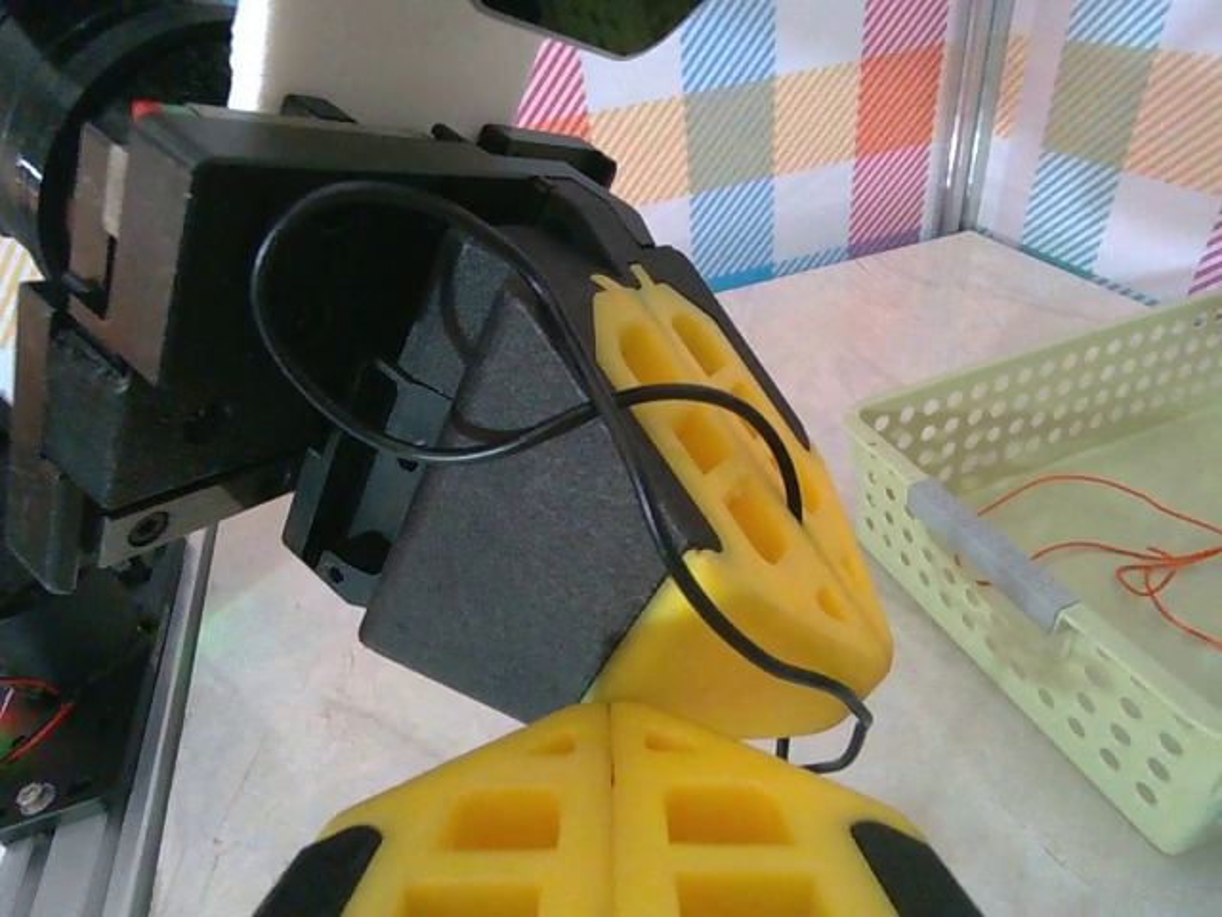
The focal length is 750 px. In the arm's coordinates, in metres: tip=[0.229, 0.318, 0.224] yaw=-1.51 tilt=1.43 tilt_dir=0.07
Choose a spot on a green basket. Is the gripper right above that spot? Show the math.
Green basket: pixel (991, 545)
Going straight down, the gripper lands at: (614, 744)
Error right in the image ~ 0.135 m
Error up in the image ~ 0.159 m
Image right, in the arm's axes = (cos(yaw), sin(yaw)) = (cos(-1.51), sin(-1.51)) = (0.061, -0.998)
Image up, in the arm's axes = (-sin(yaw), cos(yaw)) = (0.998, 0.061)
Move = error right * image right + error up * image up = 0.135 * (0.061, -0.998) + 0.159 * (0.998, 0.061) = (0.167, -0.125) m
New position = tip + move = (0.229, 0.318) + (0.167, -0.125) = (0.396, 0.193) m
Distance to move = sqrt(0.167**2 + (-0.125)**2) = 0.209 m
Lined up (within 0.02 m)? 0.209 >= 0.02, so no
